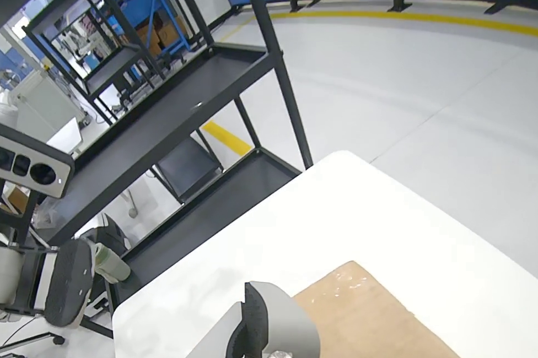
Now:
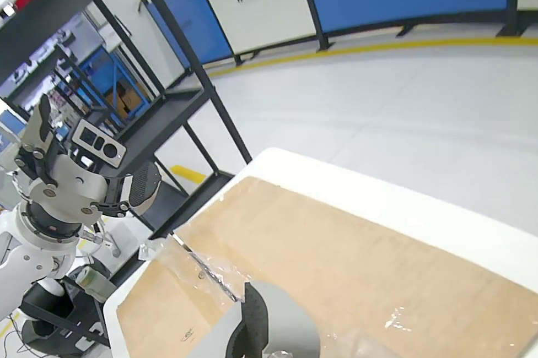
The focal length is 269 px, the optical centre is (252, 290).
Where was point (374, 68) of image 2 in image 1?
[456, 45]
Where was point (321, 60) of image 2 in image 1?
[394, 22]
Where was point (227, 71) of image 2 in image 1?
[280, 16]
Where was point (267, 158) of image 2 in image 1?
[336, 165]
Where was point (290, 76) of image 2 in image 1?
[353, 35]
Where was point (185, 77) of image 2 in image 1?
[231, 16]
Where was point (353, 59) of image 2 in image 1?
[431, 28]
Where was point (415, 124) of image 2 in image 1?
[496, 127]
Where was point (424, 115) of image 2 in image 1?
[509, 118]
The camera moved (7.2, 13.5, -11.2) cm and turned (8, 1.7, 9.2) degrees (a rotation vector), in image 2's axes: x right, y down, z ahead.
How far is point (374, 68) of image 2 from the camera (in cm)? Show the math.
Match in image 1: (456, 45)
Lens distortion: too large to triangulate
Depth by eye ~ 165.6 cm
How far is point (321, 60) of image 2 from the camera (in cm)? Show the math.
Match in image 1: (394, 22)
Lens distortion: too large to triangulate
Depth by eye ~ 207.9 cm
